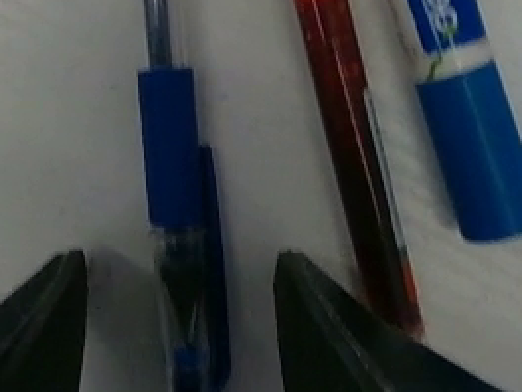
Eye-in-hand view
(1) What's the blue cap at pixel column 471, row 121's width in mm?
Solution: 14 mm
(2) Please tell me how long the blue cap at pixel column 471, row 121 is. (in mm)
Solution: 30 mm
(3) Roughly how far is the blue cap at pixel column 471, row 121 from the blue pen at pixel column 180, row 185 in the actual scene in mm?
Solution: 53 mm
